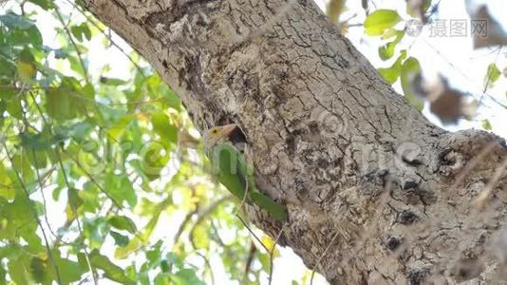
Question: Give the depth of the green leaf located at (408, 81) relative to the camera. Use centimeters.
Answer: 299.1

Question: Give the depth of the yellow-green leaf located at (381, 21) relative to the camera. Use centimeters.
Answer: 317.6

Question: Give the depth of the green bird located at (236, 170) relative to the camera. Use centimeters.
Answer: 265.5

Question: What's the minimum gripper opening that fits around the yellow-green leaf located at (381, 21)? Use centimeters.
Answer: 4.7

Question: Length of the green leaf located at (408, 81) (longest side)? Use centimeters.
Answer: 11.8

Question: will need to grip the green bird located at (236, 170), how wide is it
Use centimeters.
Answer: 6.9

